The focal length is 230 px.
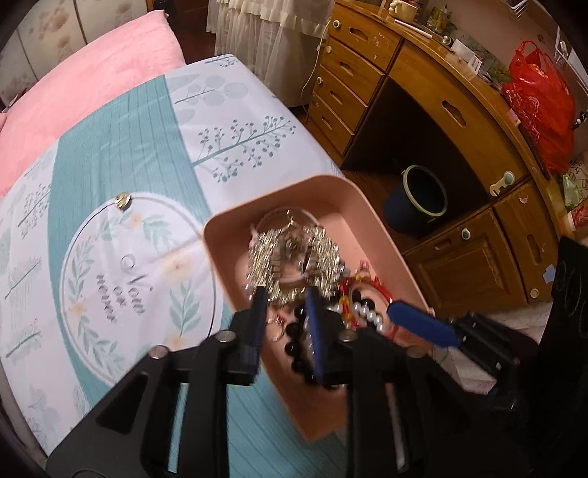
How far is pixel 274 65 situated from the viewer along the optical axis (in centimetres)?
83.1

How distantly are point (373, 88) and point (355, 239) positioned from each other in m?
0.69

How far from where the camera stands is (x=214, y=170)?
8.63 inches

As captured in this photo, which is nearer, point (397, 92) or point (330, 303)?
point (330, 303)

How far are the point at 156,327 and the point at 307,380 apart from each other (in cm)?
13.5

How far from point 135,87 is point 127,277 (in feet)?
1.07

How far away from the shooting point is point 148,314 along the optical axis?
162mm

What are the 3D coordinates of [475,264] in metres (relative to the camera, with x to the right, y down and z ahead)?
(0.591, 0.106, 0.525)

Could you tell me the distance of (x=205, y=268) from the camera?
185 millimetres

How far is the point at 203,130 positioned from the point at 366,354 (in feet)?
0.88

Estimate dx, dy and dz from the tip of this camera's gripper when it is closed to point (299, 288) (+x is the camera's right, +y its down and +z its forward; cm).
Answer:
(0.9, 0.9, 3.9)

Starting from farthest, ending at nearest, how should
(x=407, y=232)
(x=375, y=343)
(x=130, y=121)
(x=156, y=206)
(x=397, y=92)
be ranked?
(x=407, y=232) > (x=397, y=92) > (x=130, y=121) > (x=156, y=206) > (x=375, y=343)

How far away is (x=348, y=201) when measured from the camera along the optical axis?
19.4cm

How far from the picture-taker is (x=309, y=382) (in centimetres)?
15.1

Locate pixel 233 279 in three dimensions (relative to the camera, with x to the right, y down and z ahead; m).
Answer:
(-0.045, 0.040, 0.179)

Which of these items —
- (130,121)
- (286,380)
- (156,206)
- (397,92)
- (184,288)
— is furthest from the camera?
(397,92)

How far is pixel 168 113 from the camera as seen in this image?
0.24 m

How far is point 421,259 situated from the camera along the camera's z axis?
0.77 meters

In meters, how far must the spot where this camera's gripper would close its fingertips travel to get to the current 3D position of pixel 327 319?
0.04

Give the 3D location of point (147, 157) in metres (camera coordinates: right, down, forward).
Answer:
(-0.165, -0.086, 0.217)

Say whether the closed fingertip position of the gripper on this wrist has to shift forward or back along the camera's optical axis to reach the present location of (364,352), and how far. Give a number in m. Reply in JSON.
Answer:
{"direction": "back", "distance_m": 0.064}

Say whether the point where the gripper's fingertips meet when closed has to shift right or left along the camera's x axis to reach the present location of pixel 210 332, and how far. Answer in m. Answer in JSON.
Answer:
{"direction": "left", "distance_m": 0.065}

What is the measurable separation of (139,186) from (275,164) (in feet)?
0.50

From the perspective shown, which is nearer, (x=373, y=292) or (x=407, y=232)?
(x=373, y=292)

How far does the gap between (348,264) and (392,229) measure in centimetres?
88.4

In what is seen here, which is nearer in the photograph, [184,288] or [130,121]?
[184,288]

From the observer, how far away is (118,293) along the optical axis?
164mm
